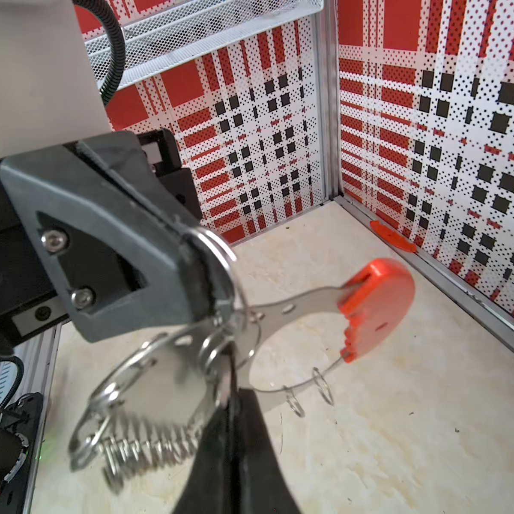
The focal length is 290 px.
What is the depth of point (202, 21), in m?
0.47
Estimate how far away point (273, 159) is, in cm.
68.1
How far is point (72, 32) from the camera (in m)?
0.10
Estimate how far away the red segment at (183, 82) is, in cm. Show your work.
True size ≈ 6.6 cm
Opposite edges: (166, 90), (199, 77)
Size in pixels = √((199 − 166)² + (90 − 77)²) = 35 px
Depth = focal length × true size / size in pixels = 290 × 6.6 / 35 = 54.7 cm
